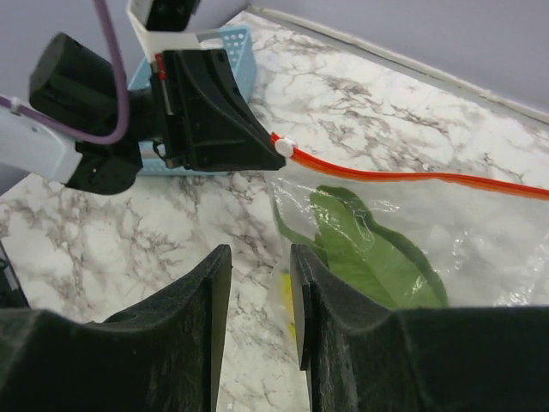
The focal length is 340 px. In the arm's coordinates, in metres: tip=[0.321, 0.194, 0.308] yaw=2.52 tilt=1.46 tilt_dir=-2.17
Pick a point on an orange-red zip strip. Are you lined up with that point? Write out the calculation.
Orange-red zip strip: pixel (302, 158)
Spot straight below the gripper: (322, 358)
Gap right in the picture ≈ 0.014 m, ignoring height (the point only appears left of the landing spot because of the viewpoint)
Gap up in the picture ≈ 0.115 m
Picture right, in the arm's axes = (cos(yaw), sin(yaw)) = (cos(2.52), sin(2.52)) = (-0.813, 0.582)
Picture up, in the arm's axes = (-sin(yaw), cos(yaw)) = (-0.582, -0.813)
Move = gap right × picture right + gap up × picture up = 0.014 × (-0.813, 0.582) + 0.115 × (-0.582, -0.813) = (-0.078, -0.085) m
New position = tip + move = (0.321, 0.194) + (-0.078, -0.085) = (0.243, 0.109) m
Distance to move = √((-0.078)² + (-0.085)²) = 0.115 m
Lined up (within 0.02 m)? 0.115 ≥ 0.02, so no
